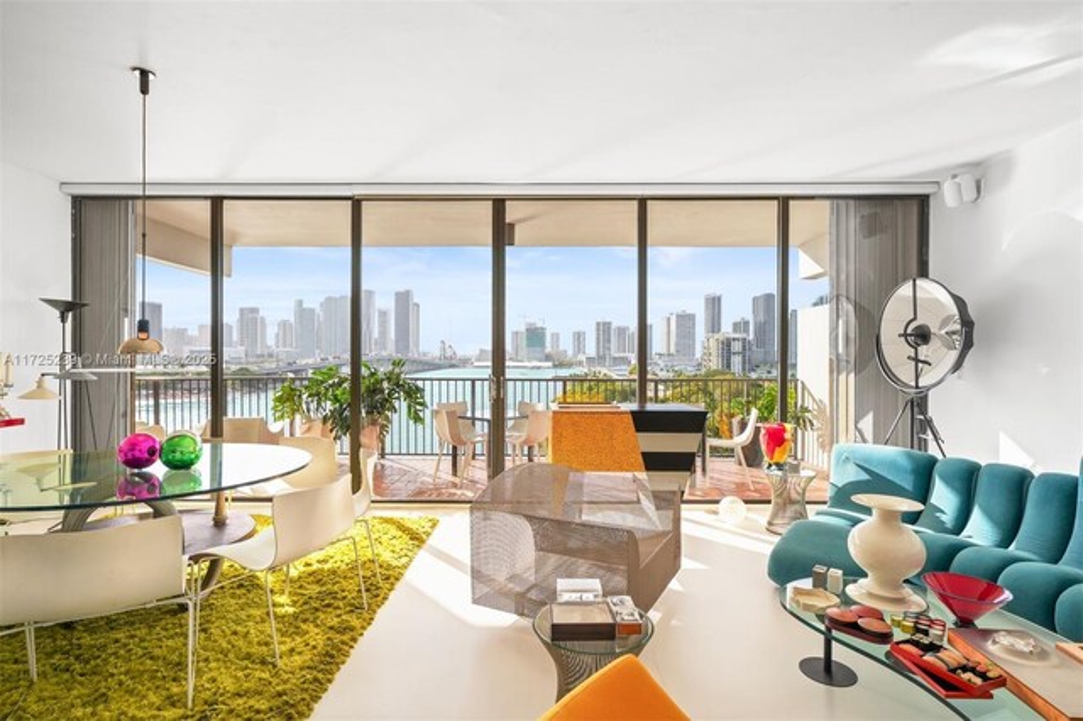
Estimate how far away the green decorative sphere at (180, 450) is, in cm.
273.0
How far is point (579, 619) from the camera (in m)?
1.847
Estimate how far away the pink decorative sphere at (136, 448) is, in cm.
268.0
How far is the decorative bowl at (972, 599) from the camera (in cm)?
198.7
